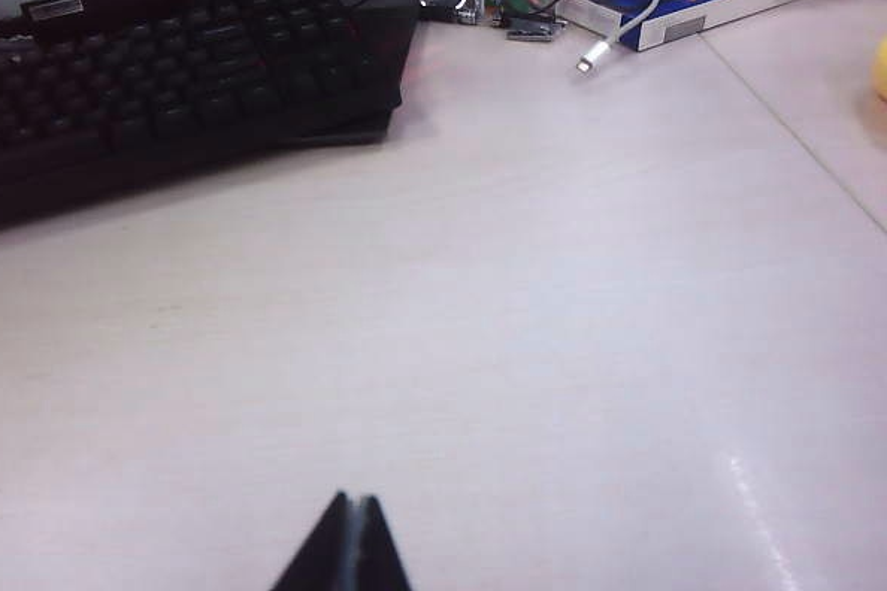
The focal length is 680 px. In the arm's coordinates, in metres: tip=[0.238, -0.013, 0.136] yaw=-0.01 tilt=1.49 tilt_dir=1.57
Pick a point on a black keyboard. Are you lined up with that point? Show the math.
Black keyboard: at (157, 76)
Going straight down, the gripper lands: below the image
Offset right in the image ≈ -0.159 m
Offset up in the image ≈ 0.330 m
Image right, in the arm's axes = (cos(yaw), sin(yaw)) = (cos(-0.01), sin(-0.01)) = (1.000, -0.010)
Image up, in the arm's axes = (-sin(yaw), cos(yaw)) = (0.010, 1.000)
Move = offset right · image right + offset up · image up = -0.159 · (1.000, -0.010) + 0.330 · (0.010, 1.000) = (-0.156, 0.332) m
New position = tip + move = (0.238, -0.013) + (-0.156, 0.332) = (0.082, 0.319) m
Length of the move = √((-0.156)² + 0.332²) = 0.367 m
Lined up (within 0.02 m)? 0.367 ≥ 0.02, so no
